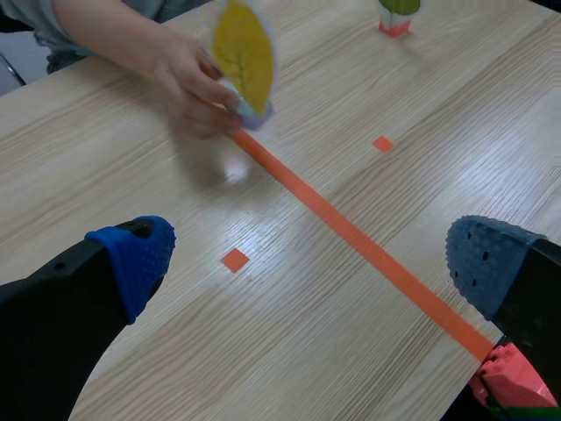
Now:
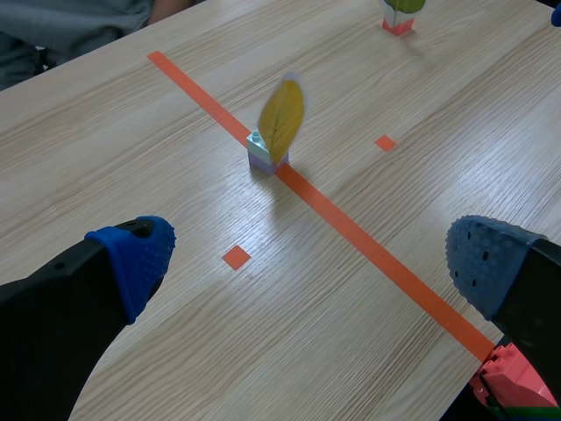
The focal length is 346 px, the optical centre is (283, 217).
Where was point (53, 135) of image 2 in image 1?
[53, 140]
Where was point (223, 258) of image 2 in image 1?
[221, 260]
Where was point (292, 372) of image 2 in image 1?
[291, 373]
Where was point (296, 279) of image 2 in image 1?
[295, 281]
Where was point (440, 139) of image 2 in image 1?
[437, 140]
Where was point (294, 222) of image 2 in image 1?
[292, 224]
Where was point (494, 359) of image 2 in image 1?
[494, 359]
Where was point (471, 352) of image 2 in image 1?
[470, 352]
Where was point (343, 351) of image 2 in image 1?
[342, 352]
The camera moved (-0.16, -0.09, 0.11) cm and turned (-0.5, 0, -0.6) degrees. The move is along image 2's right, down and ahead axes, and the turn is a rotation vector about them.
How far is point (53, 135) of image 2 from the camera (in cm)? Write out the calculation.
Same point in image 1: (53, 140)
Lens distortion: small
Without the rotation = (53, 140) rotated by (0.5, 0, 0.6) degrees = (53, 134)
Parallax in y = 134 - 135 = -1 px, too small to triangulate
Depth by eye: about 40.0 cm
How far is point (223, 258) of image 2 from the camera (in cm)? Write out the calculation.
Same point in image 1: (221, 260)
Lens distortion: small
Without the rotation = (221, 260) rotated by (0.5, 0, 0.6) degrees = (221, 256)
Parallax in x = 221 - 223 = -2 px, too small to triangulate
Depth by eye: about 32.5 cm
